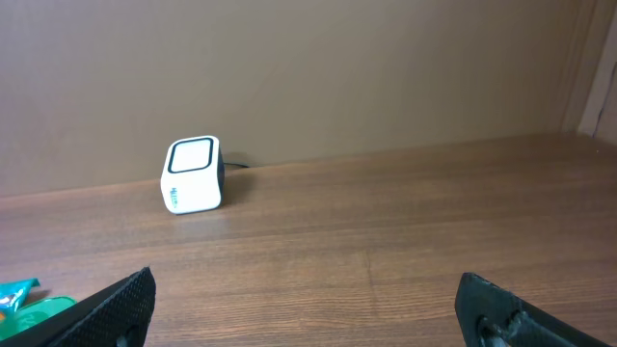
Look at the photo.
(1) From the camera's view, would pushing the white barcode scanner on its left side make it slide toward the teal packet at 15,289?
Solution: No.
(2) If the white barcode scanner switched sides relative to the gripper, would it end up on the camera's left?
Solution: No.
